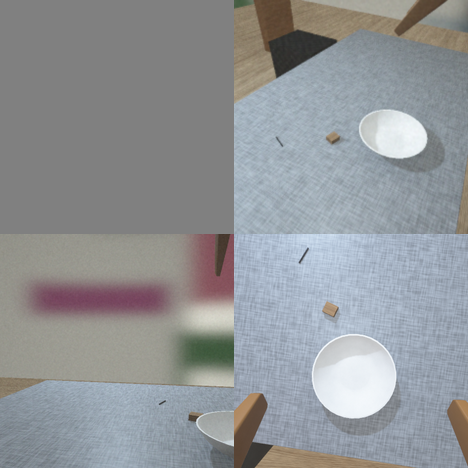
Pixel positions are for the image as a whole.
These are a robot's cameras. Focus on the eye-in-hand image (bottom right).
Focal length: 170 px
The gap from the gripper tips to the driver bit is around 421 mm.
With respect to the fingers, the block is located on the left.
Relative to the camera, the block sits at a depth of 406 mm.
